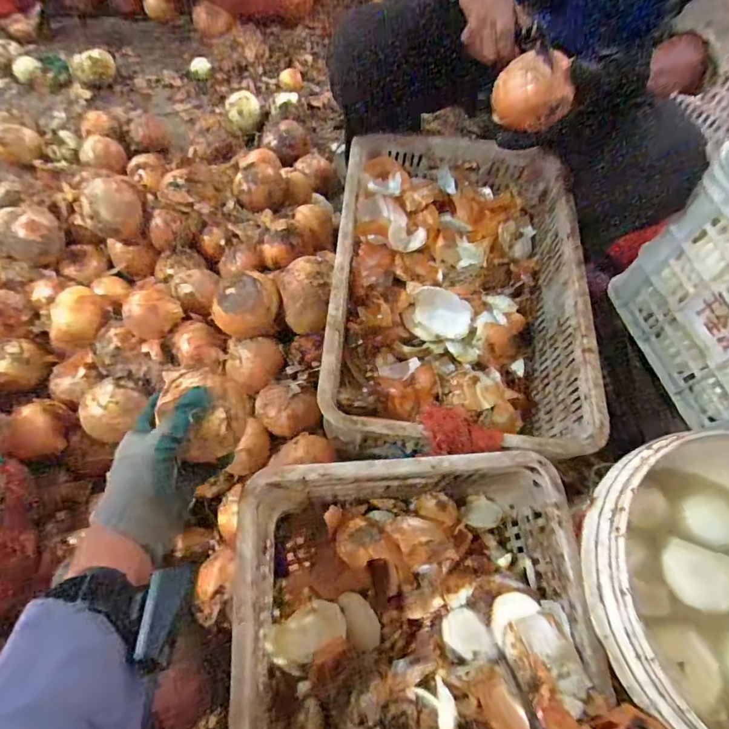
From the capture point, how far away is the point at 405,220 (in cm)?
79.0

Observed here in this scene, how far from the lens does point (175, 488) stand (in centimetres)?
46.8

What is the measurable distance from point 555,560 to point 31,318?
0.821 metres

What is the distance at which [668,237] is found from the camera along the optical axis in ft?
2.306

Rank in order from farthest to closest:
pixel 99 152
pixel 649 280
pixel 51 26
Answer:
pixel 51 26
pixel 99 152
pixel 649 280

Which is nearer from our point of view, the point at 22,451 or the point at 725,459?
the point at 725,459

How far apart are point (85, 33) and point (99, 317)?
3.228 ft

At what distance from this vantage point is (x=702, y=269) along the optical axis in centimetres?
65.7

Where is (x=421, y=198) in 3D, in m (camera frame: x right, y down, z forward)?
(0.096, -0.278, 0.800)

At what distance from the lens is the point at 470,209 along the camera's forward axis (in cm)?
85.1

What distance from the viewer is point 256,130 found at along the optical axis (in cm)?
106.8

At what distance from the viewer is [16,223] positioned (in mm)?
745

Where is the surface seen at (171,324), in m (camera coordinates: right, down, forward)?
(-0.291, -0.061, 0.718)

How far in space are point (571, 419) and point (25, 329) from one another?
2.727 ft

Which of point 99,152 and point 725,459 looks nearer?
point 725,459

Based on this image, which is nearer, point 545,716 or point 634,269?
point 545,716

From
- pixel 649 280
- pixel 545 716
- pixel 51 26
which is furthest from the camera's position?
pixel 51 26

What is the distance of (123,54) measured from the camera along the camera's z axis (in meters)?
1.197

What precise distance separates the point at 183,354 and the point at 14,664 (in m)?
0.457

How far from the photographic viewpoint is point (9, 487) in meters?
0.628

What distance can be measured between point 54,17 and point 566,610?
166.5cm

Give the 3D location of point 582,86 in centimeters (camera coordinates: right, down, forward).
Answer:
(35.4, -45.1, 77.5)

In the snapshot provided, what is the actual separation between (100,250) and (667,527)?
95.0cm
